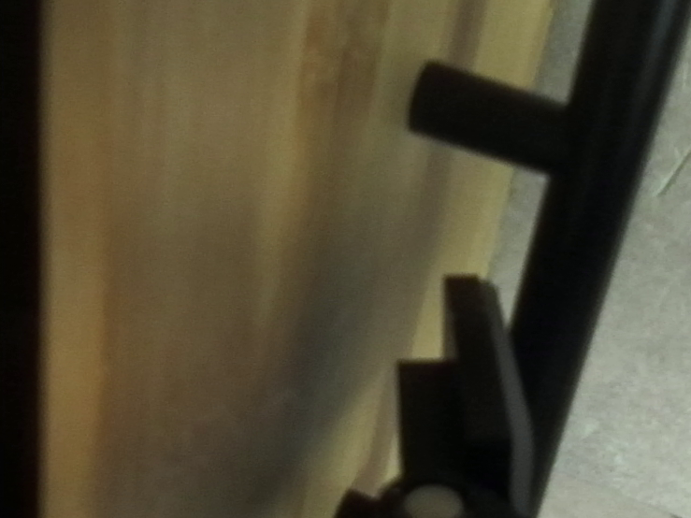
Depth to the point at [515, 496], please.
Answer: 11.0 centimetres
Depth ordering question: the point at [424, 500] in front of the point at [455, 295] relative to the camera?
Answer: yes
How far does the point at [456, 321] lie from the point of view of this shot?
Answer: 13.0 centimetres
